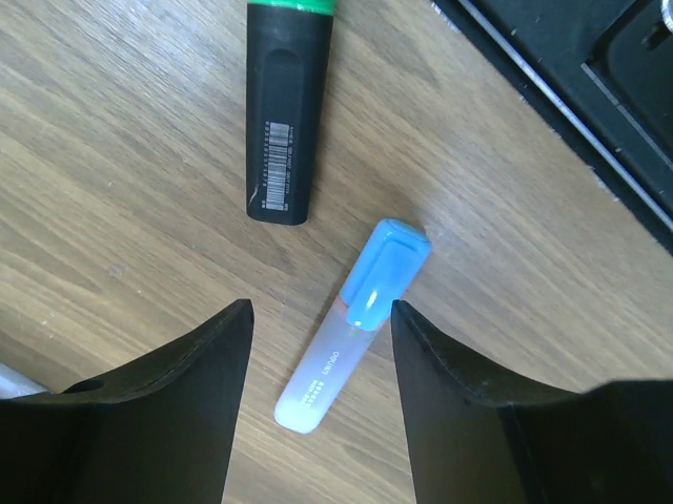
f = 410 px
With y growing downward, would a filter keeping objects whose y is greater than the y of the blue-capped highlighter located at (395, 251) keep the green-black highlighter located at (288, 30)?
No
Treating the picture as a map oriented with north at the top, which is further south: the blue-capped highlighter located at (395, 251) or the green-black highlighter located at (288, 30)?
The blue-capped highlighter
